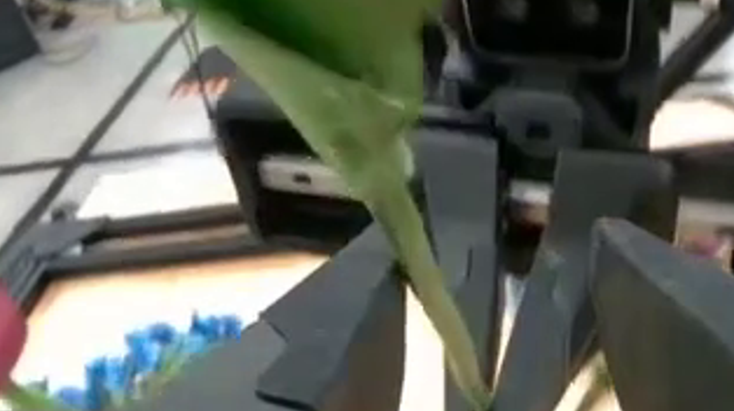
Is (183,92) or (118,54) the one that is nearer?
(183,92)

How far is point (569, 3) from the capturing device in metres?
0.184

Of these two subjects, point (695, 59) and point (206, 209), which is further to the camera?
point (206, 209)

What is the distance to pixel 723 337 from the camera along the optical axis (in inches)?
2.69

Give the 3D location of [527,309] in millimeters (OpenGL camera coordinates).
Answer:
(36, -23, -169)

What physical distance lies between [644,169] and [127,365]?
0.529m

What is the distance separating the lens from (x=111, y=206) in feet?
2.817

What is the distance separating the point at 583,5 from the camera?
183 mm

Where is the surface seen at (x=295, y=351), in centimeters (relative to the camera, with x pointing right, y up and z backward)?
(-0.6, -1.3, -7.0)

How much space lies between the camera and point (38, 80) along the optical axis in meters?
3.819

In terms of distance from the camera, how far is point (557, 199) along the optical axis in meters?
0.180

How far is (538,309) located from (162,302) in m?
0.606

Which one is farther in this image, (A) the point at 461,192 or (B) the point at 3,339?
(B) the point at 3,339

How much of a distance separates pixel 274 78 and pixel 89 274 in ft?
2.494

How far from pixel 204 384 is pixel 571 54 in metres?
0.160

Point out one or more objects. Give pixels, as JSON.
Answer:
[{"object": "stem", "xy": [419, 234]}]

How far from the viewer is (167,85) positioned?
3.432m

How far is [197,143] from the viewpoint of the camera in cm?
293.0
